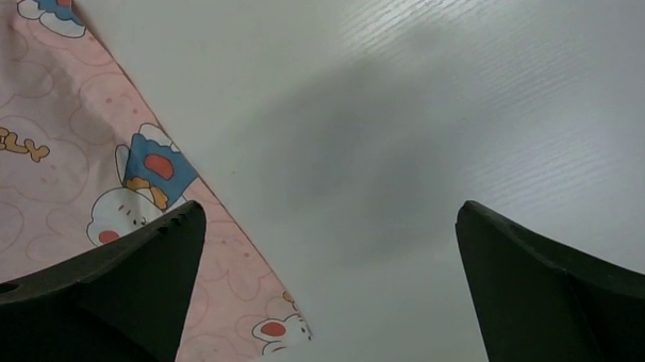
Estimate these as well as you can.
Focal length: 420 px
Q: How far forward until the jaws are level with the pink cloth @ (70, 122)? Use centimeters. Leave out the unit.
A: 14.4
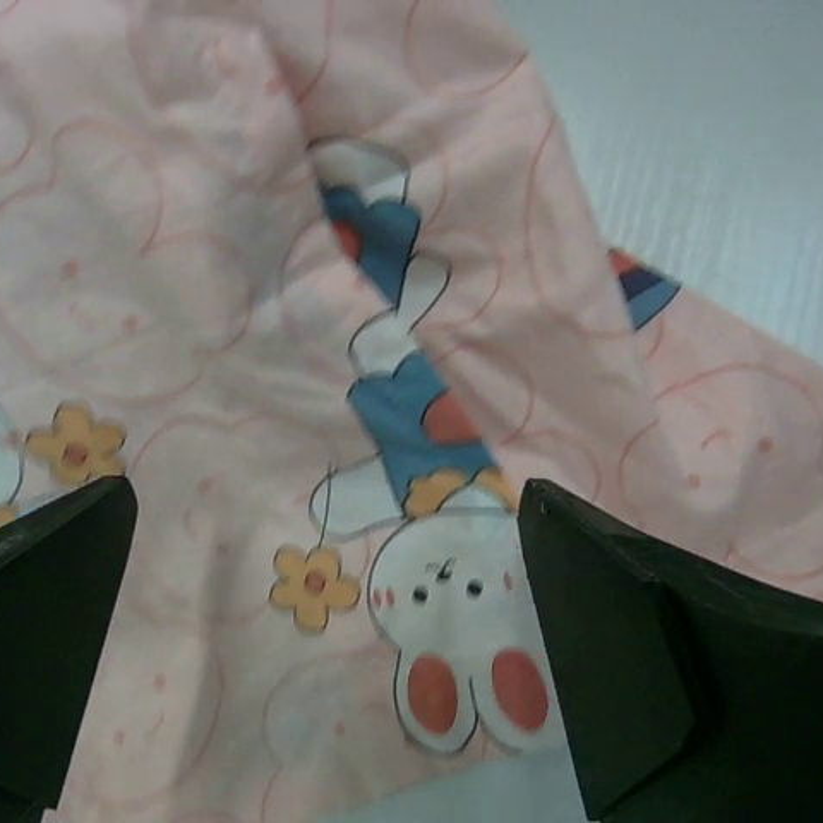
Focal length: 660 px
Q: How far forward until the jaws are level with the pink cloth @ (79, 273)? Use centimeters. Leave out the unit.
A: 6.1
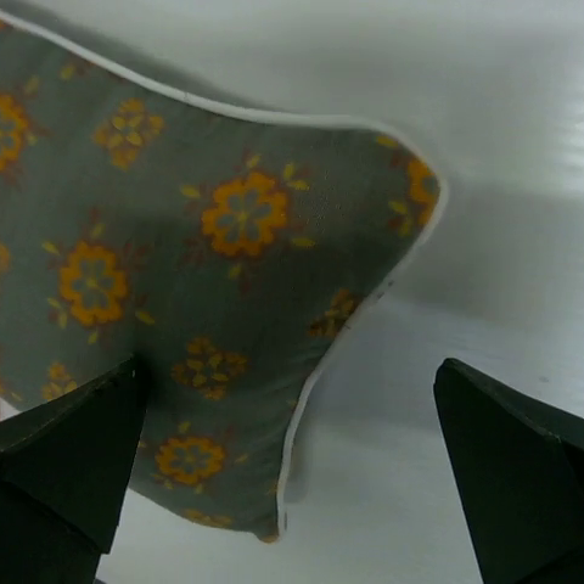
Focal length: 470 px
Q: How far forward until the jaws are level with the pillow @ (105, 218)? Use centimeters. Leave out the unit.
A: 3.3
